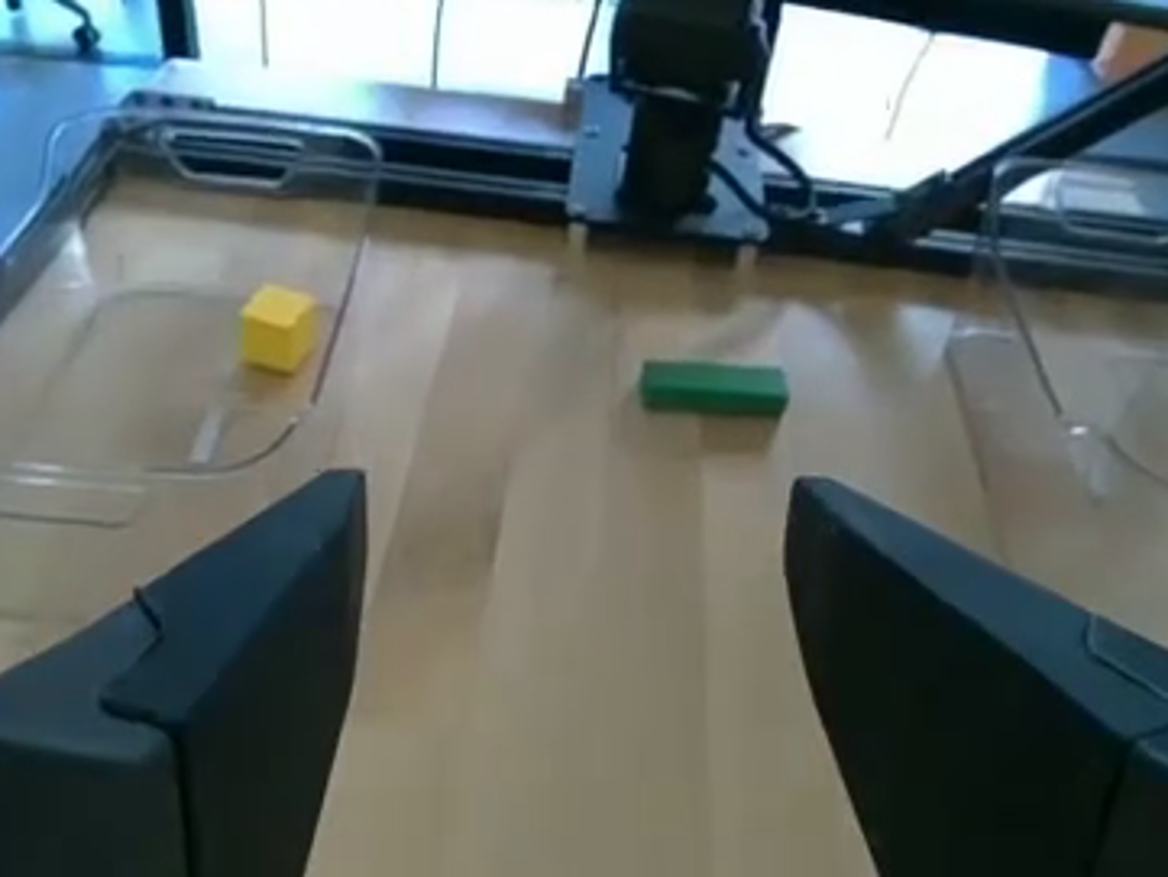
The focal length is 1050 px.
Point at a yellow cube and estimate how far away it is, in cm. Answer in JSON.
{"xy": [279, 328], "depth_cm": 54.5}
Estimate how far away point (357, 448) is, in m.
0.529
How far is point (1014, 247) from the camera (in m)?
0.672
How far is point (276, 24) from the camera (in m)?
2.859
